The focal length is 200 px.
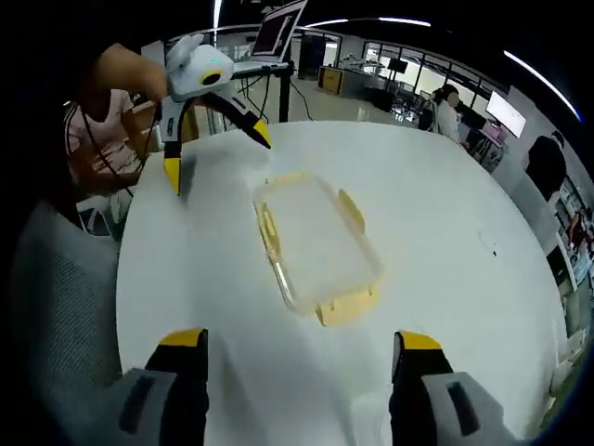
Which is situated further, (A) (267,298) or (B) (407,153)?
(B) (407,153)

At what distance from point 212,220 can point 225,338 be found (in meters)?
0.141

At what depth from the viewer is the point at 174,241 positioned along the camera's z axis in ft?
0.667

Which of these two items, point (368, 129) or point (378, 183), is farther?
point (368, 129)

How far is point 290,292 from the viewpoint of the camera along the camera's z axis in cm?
18.0

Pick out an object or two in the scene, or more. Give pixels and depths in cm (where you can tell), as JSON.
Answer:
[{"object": "grey mesh chair", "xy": [56, 297]}, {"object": "laptop", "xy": [277, 28]}, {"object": "yellow latch", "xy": [346, 308], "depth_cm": 17.4}, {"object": "container", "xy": [316, 243], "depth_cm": 21.2}, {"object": "seated person", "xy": [93, 139]}]

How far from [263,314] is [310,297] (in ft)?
0.153

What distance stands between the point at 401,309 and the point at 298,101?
3355 millimetres

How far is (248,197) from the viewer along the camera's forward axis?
25.4 cm

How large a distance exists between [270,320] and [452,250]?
0.273 meters

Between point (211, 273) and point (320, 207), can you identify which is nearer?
point (211, 273)

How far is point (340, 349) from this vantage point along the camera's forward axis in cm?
15.1

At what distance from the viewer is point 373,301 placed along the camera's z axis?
18.1cm

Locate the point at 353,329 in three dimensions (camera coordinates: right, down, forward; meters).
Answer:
(0.051, 0.086, 0.164)

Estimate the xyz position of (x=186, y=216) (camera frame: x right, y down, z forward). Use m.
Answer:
(-0.147, -0.026, 0.227)

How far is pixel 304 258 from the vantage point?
0.659 ft

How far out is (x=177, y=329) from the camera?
0.146 m

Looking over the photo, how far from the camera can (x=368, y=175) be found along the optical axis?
0.312 m
